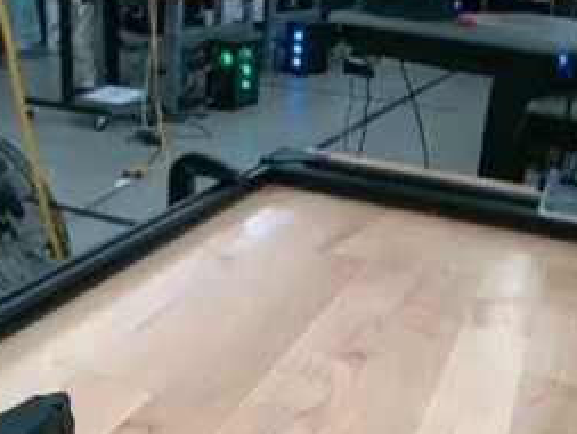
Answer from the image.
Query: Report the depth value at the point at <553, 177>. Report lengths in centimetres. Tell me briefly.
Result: From where the picture was taken, the point at <553, 177> is about 79.5 cm away.
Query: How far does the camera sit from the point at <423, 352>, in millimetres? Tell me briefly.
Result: Measured from the camera, the point at <423, 352> is 479 mm away.
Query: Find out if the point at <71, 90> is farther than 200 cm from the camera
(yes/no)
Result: Yes.
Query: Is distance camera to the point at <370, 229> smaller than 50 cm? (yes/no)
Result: No.
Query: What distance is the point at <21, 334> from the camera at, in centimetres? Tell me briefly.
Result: The distance from the camera to the point at <21, 334> is 45.2 cm.
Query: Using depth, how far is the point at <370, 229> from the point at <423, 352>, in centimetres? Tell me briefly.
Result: Going straight from the point at <370, 229> to the point at <423, 352> covers 22.0 cm.
